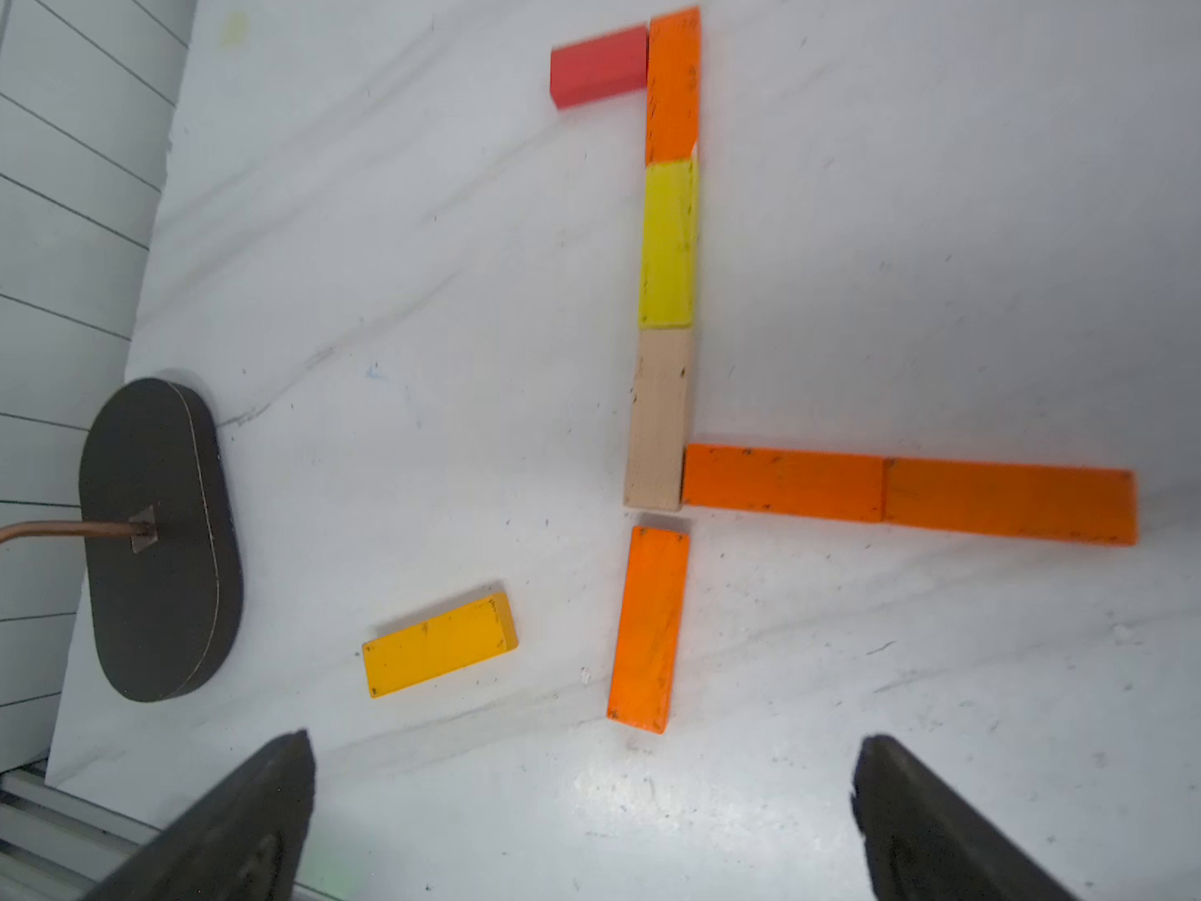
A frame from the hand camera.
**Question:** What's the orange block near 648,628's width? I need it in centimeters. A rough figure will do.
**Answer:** 3 centimeters.

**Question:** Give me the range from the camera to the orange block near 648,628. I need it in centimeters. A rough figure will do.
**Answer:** 27 centimeters.

